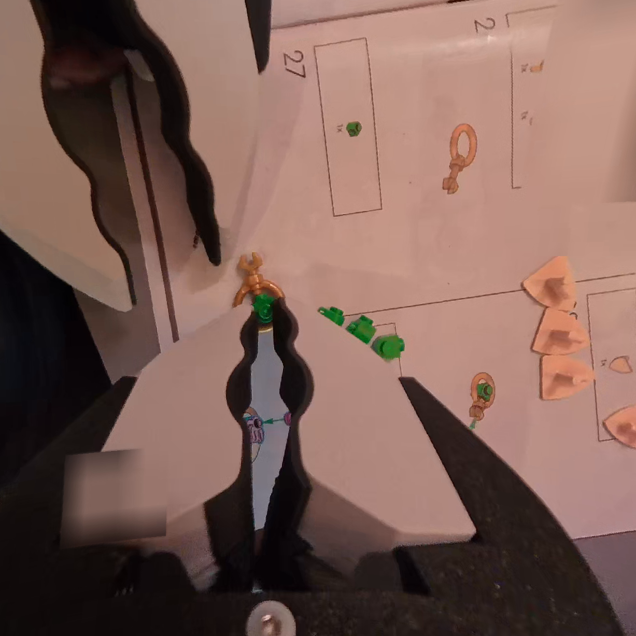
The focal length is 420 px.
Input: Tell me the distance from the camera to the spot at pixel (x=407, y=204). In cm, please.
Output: 15 cm
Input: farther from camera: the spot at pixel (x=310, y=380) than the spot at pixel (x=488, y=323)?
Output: No
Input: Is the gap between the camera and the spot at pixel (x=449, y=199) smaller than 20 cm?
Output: Yes
